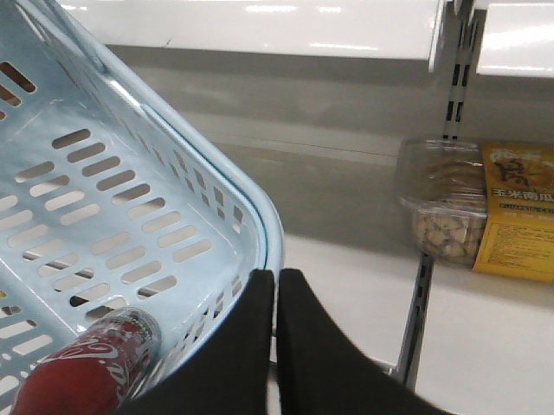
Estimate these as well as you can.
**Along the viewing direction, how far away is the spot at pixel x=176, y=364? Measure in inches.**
7.6 in

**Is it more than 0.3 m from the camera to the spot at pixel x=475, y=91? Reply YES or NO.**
YES

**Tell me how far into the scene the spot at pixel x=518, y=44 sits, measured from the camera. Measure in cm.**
17.6 cm

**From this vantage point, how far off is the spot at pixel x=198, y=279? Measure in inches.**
12.9 in

